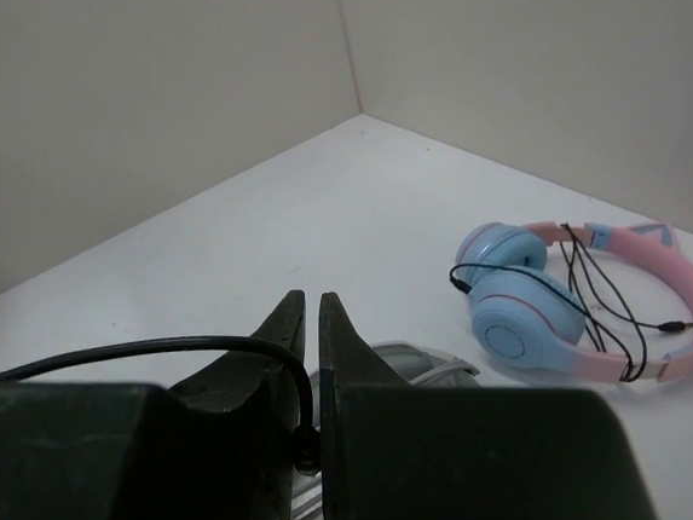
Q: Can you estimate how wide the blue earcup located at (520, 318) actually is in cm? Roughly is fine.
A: 8 centimetres
